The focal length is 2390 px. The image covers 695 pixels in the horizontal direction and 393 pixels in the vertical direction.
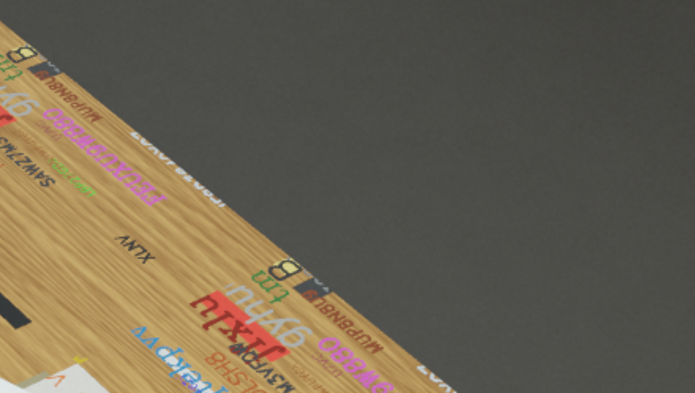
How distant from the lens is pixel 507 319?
269.9 centimetres

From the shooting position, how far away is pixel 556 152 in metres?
2.964

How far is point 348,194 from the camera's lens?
9.380 ft

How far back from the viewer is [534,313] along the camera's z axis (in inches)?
106.78

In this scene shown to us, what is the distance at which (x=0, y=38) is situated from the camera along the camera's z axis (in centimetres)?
194.8
